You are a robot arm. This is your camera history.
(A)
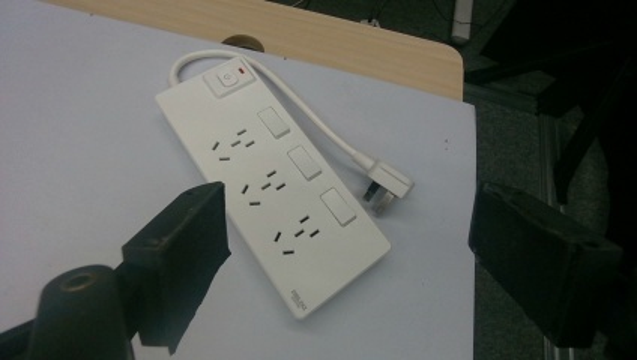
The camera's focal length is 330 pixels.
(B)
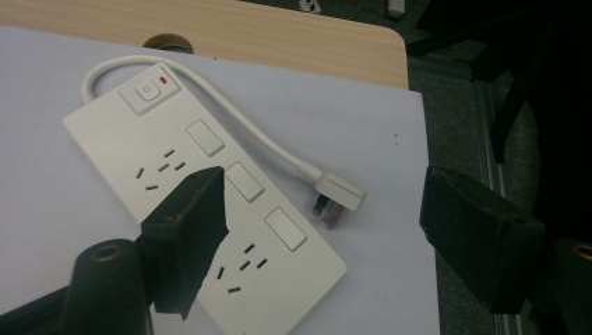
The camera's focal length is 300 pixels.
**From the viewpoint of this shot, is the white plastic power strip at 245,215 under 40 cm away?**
Yep

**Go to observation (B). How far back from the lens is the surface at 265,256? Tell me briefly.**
Somewhere near 19.8 cm.

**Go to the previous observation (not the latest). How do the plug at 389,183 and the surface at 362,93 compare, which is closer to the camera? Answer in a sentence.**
It's the plug at 389,183.

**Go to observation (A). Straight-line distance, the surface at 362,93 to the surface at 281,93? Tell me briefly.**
Looks like 7.9 cm.

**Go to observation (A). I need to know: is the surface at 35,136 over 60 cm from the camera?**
Nope

